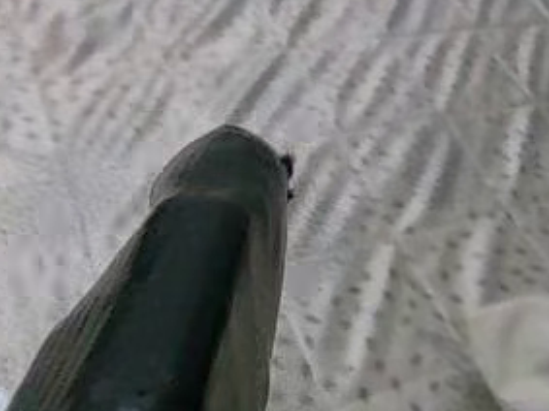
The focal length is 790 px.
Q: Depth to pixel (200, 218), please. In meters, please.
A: Maybe 0.074 m.
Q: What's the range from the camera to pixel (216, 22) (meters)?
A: I'd say 0.657 m.
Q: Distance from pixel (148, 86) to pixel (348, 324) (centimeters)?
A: Around 23.8 cm.
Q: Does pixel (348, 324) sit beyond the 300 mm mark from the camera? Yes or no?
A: Yes
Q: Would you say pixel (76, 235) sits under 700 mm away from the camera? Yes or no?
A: Yes
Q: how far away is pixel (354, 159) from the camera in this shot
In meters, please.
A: I'd estimate 0.583 m.
